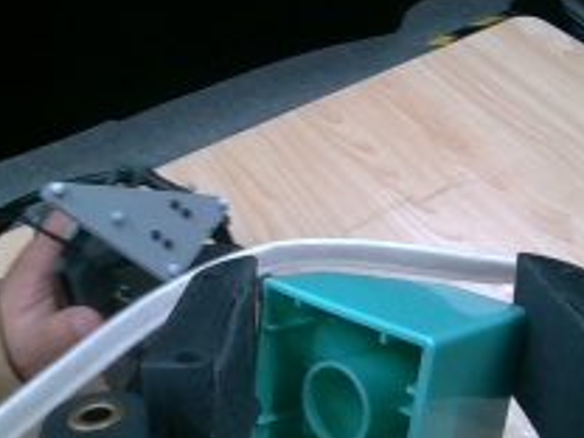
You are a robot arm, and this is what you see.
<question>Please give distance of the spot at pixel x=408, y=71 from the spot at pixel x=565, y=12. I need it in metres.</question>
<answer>1.234 metres.</answer>
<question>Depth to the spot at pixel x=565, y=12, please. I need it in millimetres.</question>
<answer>1567 millimetres.</answer>
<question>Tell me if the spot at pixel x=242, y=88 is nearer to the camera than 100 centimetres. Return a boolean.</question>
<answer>False</answer>
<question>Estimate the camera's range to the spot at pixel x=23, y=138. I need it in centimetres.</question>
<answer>132.6 centimetres.</answer>
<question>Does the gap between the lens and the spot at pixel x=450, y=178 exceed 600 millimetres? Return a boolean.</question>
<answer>False</answer>
